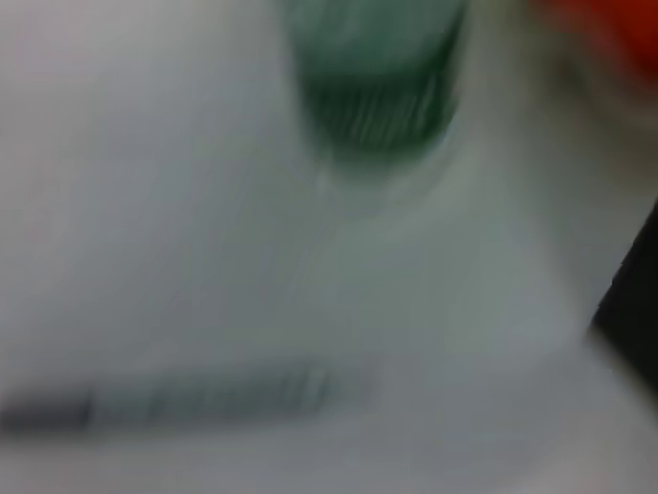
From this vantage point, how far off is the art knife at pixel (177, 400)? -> about 27.5 centimetres
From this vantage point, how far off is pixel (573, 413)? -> about 25.8 centimetres
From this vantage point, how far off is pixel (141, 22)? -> about 32.8 centimetres
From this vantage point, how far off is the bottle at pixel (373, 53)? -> about 23.6 centimetres
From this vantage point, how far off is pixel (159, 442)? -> about 27.2 centimetres
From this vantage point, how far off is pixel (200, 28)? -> about 32.4 centimetres
